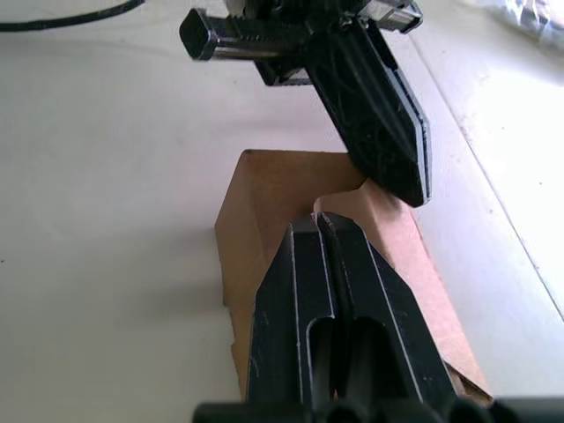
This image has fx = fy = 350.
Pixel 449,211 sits 22.9 cm from the camera.
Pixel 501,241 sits 23.1 cm from the camera.
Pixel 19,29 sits 18.6 cm from the camera.
